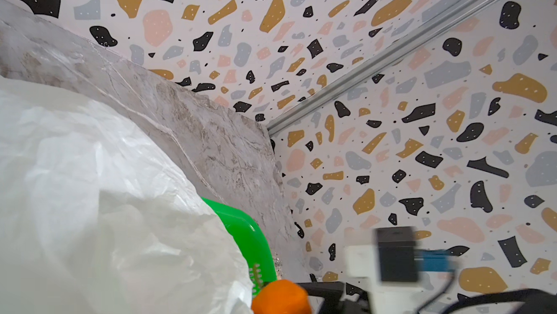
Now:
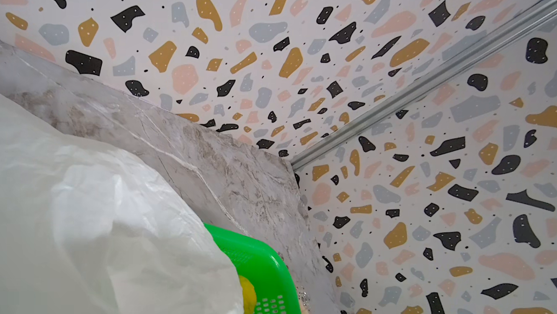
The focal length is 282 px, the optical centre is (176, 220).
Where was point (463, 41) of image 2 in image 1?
[443, 1]
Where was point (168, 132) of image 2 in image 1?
[139, 89]
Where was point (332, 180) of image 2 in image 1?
[307, 146]
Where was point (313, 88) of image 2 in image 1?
[294, 46]
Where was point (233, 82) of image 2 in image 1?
[211, 34]
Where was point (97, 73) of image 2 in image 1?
[55, 14]
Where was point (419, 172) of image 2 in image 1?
[390, 138]
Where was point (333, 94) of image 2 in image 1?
[313, 54]
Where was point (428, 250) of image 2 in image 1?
[392, 216]
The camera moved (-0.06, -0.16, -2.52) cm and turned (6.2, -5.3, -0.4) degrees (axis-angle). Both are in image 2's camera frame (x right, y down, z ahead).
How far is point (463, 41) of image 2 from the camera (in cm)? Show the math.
In image 1: (443, 1)
Lens distortion: small, but non-square pixels can throw off triangulation
Estimated depth ≈ 56.5 cm
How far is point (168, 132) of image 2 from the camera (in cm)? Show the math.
In image 1: (139, 89)
Lens distortion: small, but non-square pixels can throw off triangulation
Estimated depth ≈ 52.5 cm
